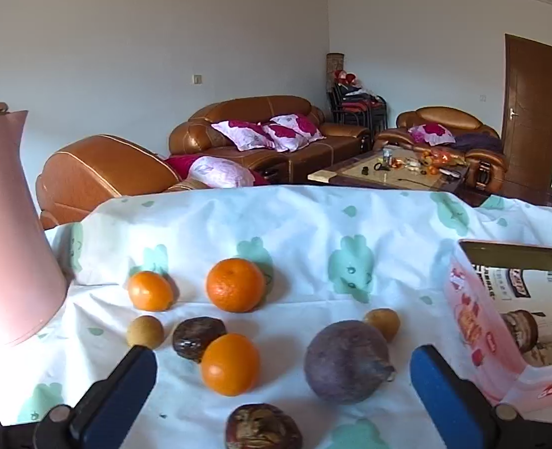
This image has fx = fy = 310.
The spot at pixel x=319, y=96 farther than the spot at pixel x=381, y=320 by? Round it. roughly 4.0 m
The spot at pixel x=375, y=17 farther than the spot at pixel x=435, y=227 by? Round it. roughly 3.3 m
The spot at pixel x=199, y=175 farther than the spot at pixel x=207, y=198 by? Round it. roughly 1.0 m
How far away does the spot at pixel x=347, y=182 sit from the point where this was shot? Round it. roughly 1.6 m
